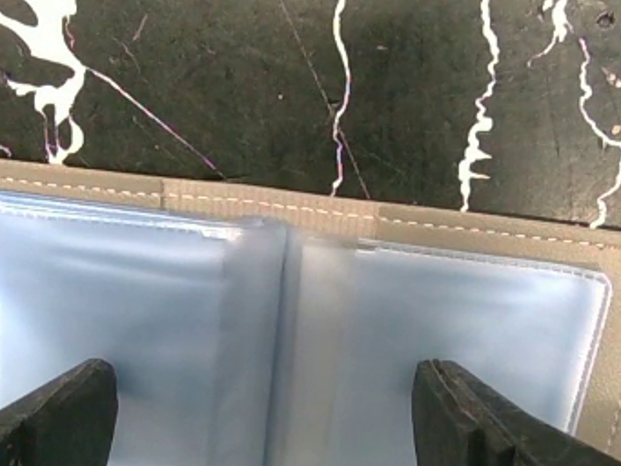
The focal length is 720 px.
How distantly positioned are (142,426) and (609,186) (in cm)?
10.8

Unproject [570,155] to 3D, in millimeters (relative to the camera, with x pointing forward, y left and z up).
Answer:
(137, -49, 14)

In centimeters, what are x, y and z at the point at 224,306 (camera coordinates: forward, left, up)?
(14.4, 1.7, -1.5)

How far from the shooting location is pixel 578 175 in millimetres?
138

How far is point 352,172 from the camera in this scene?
143 millimetres

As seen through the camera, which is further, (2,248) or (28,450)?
(2,248)

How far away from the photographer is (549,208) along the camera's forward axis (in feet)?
0.460

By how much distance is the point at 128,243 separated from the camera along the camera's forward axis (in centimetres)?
14.2

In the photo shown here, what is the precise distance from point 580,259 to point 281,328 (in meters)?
0.062

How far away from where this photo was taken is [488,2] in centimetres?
13.1

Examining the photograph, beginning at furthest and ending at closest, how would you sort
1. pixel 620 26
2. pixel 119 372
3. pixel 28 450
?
pixel 119 372 → pixel 620 26 → pixel 28 450

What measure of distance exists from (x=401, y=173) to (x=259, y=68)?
3.4 cm

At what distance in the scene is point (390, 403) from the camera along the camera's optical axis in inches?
6.11

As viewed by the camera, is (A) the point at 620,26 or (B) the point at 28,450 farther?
(A) the point at 620,26

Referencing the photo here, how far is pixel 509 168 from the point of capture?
13.9 cm

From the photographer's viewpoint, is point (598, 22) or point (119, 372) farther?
point (119, 372)

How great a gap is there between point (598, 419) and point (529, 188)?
53mm

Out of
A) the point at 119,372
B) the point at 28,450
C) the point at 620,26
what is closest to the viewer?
the point at 28,450

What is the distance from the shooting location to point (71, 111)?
0.479 feet

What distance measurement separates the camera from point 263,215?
0.146 metres

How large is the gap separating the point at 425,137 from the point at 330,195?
22mm

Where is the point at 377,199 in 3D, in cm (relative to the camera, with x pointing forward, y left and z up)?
(14.4, -1.3, 0.6)
